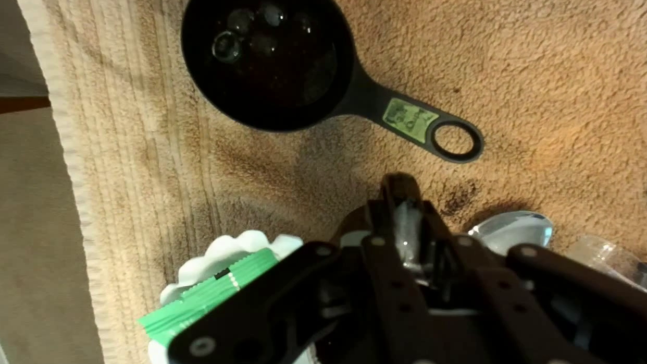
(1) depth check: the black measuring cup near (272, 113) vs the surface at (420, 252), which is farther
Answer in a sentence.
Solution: Between the black measuring cup near (272, 113) and the surface at (420, 252), the one lying at greater depth is the black measuring cup near (272, 113).
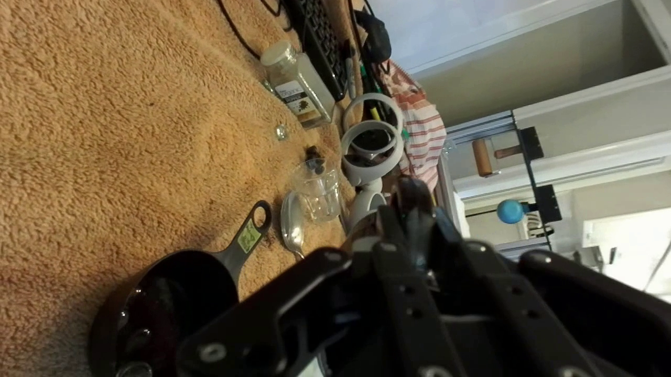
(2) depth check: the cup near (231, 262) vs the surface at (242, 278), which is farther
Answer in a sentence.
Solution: Between the cup near (231, 262) and the surface at (242, 278), the one lying at greater depth is the surface at (242, 278).
